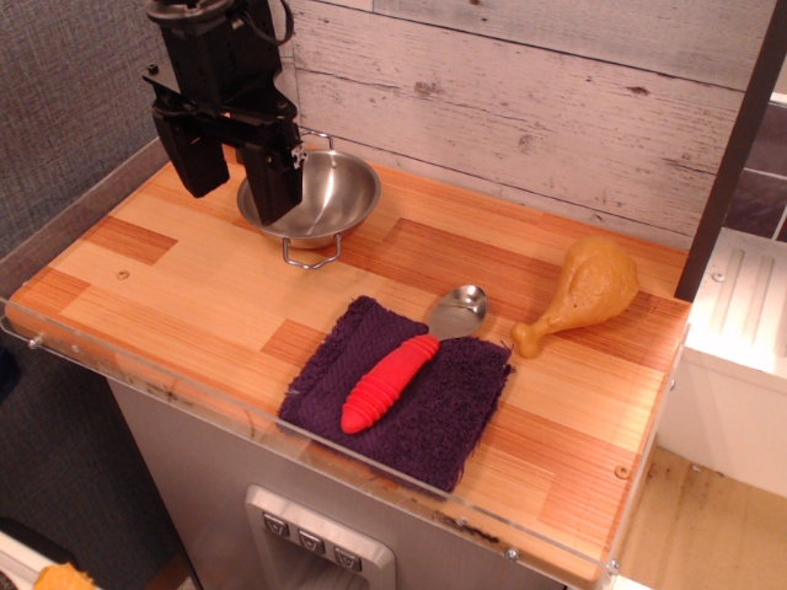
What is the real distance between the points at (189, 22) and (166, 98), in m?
0.072
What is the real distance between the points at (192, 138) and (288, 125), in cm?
7.8
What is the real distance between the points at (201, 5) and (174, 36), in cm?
2.3
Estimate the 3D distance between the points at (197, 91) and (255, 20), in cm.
4.4
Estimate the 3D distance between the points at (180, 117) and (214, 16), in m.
0.075
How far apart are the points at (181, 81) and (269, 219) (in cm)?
7.8
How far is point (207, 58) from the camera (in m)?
0.340
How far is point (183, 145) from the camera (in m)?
0.397
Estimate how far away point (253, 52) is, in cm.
36.1
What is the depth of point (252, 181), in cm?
37.0
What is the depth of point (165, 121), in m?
0.385
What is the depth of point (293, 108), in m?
0.345
